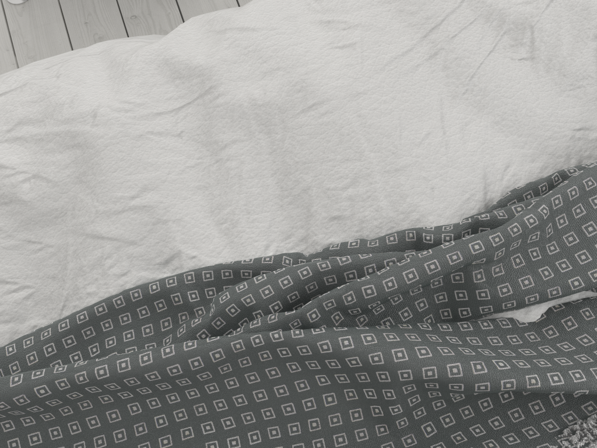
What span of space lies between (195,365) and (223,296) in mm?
82

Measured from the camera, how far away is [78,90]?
70 cm

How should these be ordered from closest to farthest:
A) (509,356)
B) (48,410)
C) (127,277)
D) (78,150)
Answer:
(509,356) → (48,410) → (127,277) → (78,150)

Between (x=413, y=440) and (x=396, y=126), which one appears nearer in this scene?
(x=413, y=440)

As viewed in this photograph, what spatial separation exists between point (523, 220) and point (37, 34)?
1292 millimetres

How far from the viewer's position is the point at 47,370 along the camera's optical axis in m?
0.52

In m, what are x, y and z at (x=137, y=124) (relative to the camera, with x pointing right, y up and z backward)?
(-0.21, 0.13, -0.66)

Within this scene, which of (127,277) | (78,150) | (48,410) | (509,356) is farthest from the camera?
(78,150)

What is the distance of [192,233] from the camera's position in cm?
63

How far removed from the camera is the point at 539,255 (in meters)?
0.54

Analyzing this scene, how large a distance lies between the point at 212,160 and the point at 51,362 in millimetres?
300

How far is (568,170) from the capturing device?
0.61 meters

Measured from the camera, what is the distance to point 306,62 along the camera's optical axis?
0.66 m

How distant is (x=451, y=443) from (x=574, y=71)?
476 millimetres

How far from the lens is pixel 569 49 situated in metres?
0.65

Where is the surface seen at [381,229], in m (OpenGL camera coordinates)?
(0.10, -0.01, -0.60)

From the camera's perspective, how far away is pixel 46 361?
0.58 metres

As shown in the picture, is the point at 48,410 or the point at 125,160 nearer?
the point at 48,410

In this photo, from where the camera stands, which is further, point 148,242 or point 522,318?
point 148,242

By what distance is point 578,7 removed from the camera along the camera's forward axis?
66cm

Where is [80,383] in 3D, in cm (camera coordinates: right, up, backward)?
(-22, -16, -51)

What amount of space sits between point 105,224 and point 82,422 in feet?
0.73

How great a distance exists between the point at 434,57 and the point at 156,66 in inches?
14.6
